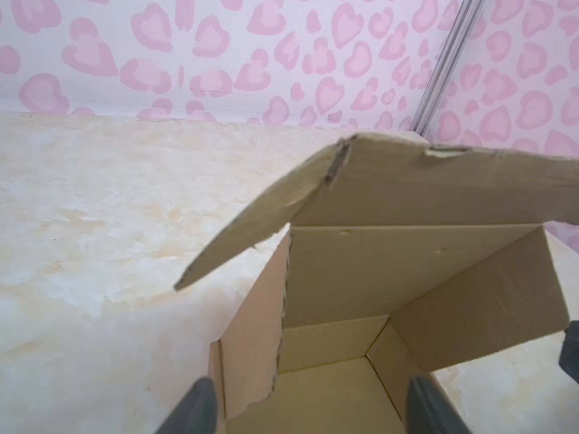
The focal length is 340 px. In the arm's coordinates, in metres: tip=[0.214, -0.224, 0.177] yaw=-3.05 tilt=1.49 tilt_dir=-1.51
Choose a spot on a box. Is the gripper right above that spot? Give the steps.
Box: pixel (433, 273)
Going straight down, the gripper lands: below the picture
Offset right in the picture ≈ 0.089 m
Offset up in the picture ≈ 0.101 m
Picture right, in the arm's axes = (cos(yaw), sin(yaw)) = (cos(-3.05), sin(-3.05)) = (-0.996, -0.091)
Picture up, in the arm's axes = (-sin(yaw), cos(yaw)) = (0.091, -0.996)
Move = offset right · picture right + offset up · picture up = 0.089 · (-0.996, -0.091) + 0.101 · (0.091, -0.996) = (-0.079, -0.109) m
New position = tip + move = (0.214, -0.224) + (-0.079, -0.109) = (0.135, -0.333) m
Distance to move = √((-0.079)² + (-0.109)²) = 0.135 m
Lined up (within 0.02 m)? 0.135 ≥ 0.02, so no
